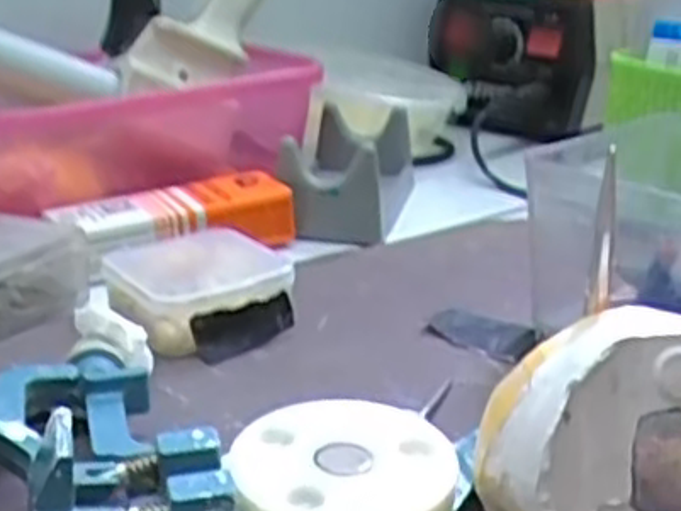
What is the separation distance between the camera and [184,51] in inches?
18.24

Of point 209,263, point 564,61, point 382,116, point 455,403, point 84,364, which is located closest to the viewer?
point 84,364

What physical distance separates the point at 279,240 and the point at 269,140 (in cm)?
8.2

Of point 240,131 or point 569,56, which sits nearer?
point 240,131

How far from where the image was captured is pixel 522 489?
21.7 centimetres

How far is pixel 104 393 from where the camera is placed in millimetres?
270

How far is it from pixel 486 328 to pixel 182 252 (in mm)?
114

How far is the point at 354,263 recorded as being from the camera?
0.411 m

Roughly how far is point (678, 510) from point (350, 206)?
245 mm

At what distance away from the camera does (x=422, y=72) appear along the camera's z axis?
0.591 m

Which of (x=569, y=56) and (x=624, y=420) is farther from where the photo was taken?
(x=569, y=56)

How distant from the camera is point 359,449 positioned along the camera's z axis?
0.249 m

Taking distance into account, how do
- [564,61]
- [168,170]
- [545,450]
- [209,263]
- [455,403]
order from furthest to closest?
1. [564,61]
2. [168,170]
3. [209,263]
4. [455,403]
5. [545,450]

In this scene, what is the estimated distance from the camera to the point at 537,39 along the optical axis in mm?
602

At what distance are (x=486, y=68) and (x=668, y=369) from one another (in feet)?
1.368

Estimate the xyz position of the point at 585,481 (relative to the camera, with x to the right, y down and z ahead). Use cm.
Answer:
(5.1, 4.8, 21.3)

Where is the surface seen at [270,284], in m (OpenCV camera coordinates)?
(-0.024, 0.010, 0.339)

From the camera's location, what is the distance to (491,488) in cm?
23.1

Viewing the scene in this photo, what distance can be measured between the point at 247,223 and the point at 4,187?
100 mm

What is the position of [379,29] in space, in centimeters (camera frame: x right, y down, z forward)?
(2.5, -14.6, 65.9)

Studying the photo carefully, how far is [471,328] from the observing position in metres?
0.350

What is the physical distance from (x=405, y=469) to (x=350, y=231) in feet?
0.661

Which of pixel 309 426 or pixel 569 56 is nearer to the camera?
pixel 309 426
